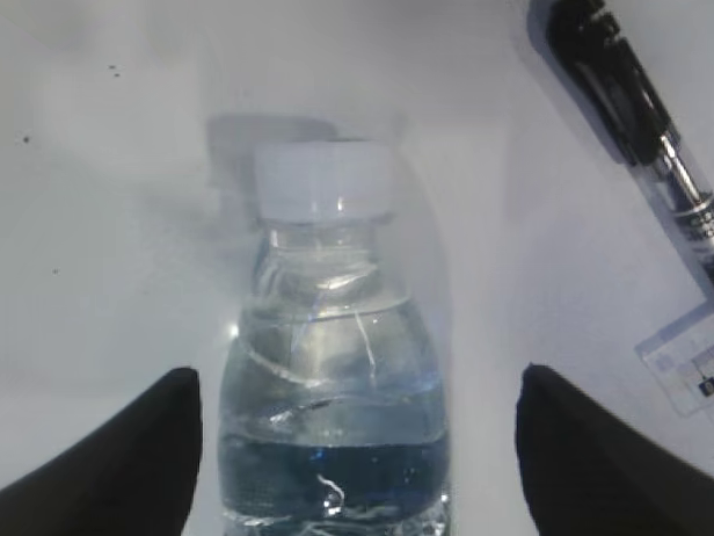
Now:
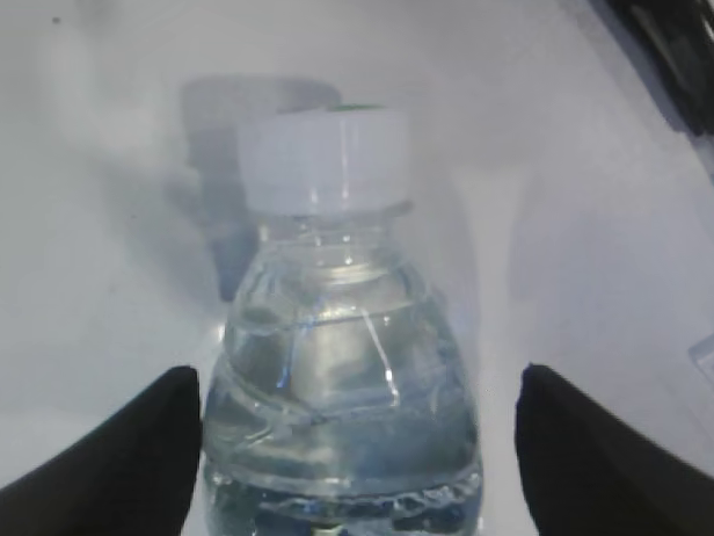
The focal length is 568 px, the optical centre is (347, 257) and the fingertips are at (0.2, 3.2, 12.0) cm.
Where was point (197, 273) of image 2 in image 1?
[217, 272]
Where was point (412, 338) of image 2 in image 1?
[394, 335]
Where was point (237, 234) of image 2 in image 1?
[251, 240]
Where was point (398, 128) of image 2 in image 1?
[383, 156]
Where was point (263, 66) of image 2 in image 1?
[277, 106]
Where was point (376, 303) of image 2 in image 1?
[365, 303]
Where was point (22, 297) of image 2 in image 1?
[71, 294]
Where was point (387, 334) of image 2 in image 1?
[374, 331]
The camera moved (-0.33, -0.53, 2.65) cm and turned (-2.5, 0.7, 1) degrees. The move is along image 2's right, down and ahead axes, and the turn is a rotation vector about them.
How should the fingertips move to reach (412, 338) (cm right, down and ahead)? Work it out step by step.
Same point in image 1: (394, 335)
Lens distortion: small
With the camera's turn undone = (394, 335) rotated by (2.5, -0.7, -1) degrees = (388, 309)
Disparity in y = 309 - 338 = -29 px
Pixels from centre = 309 - 257 = 52 px
Depth = (focal length * move down - pixels from centre * move ahead) / disparity = (568 * (-0.53) - 52 * 2.65) / (-29) = (-301.04 - 137.8) / (-29) = -438.84 / (-29) = 15.1 cm
Right of the camera = (x - centre x) * depth / focal length = (412 - 347) * 15.1 / 568 = 1.7 cm
Down from the camera = (y - centre y) * depth / focal length = (338 - 257) * 15.1 / 568 = 2.2 cm
From the fingertips = (right, down, depth) - fingertips = (1.7, 2.2, 15.1) - (0.2, 3.2, 12.0) = (1.5, -1.0, 3.1) cm
Would the fingertips close on that exact spot? no
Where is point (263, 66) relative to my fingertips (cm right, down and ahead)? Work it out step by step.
Same point in image 1: (277, 106)
Lens distortion: small
With the camera's turn undone = (277, 106) rotated by (2.5, -0.7, -1) degrees = (266, 80)
Disparity in y = 80 - 66 = 14 px
Pixels from centre = 80 - 257 = -177 px
Depth = (focal length * move down - pixels from centre * move ahead) / disparity = (568 * (-0.53) - (-177) * 2.65) / 14 = (-301.04 - (-469.05)) / 14 = 168.01 / 14 = 12.0 cm
Right of the camera = (x - centre x) * depth / focal length = (263 - 347) * 12.0 / 568 = -1.8 cm
Down from the camera = (y - centre y) * depth / focal length = (66 - 257) * 12.0 / 568 = -4.0 cm
From the fingertips = (right, down, depth) - fingertips = (-1.8, -4.0, 12.0) - (0.2, 3.2, 12.0) = (-2.0, -7.2, 0.0) cm
Would the fingertips close on that exact spot? no
